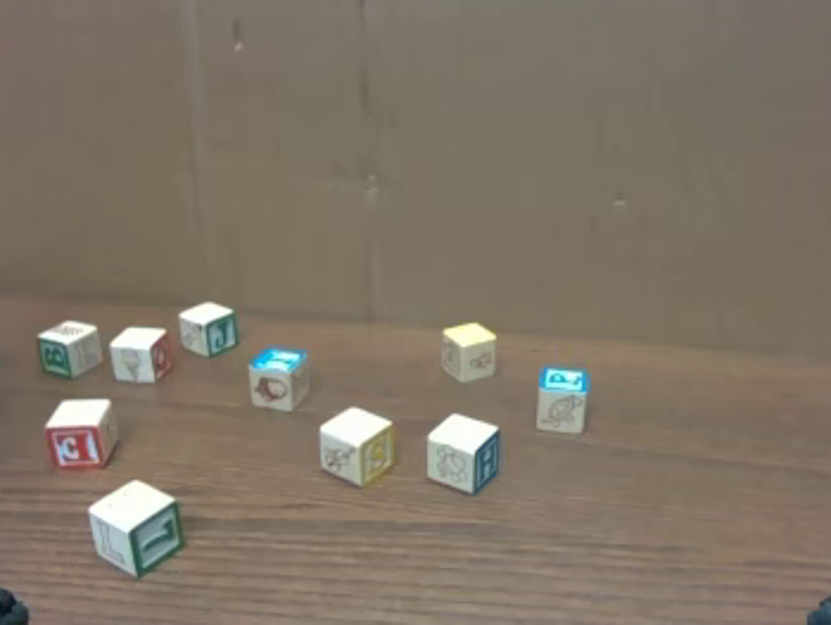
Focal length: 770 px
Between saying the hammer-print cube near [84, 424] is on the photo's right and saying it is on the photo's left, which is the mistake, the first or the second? the first
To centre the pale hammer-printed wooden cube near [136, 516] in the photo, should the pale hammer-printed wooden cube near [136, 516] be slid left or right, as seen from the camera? right
